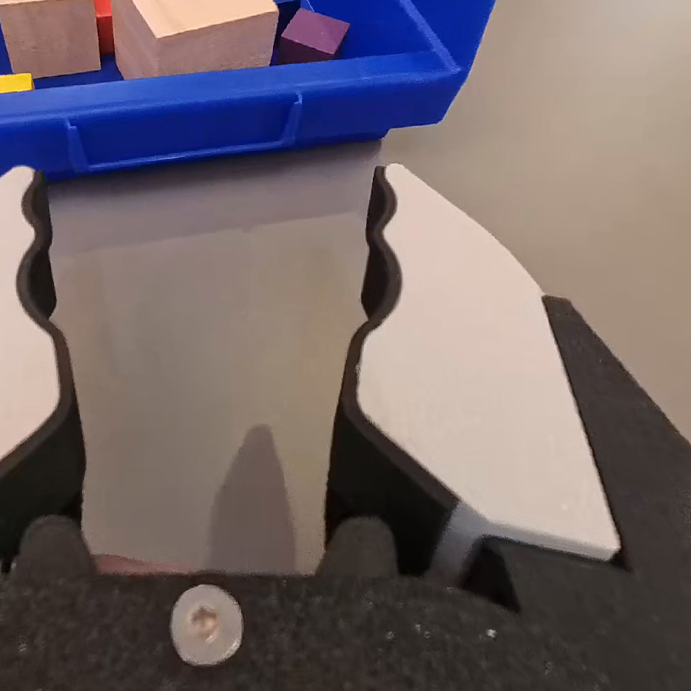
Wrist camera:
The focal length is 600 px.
> Depth check: is point (666, 287) in front of point (7, 144) from the camera's point of view?
no
> How much distance separates the camera from the blue box at (174, 128)? Measure in cm. Digits only.
18.0
> Which is farther away in this picture, point (266, 638) or point (326, 51)?
point (326, 51)
> Seen from the camera, which is farther off, point (516, 366) or point (270, 228)?
point (270, 228)
> Distance from the blue box at (174, 128) to point (326, 51)? Measure in cm. Digits only.
9.0
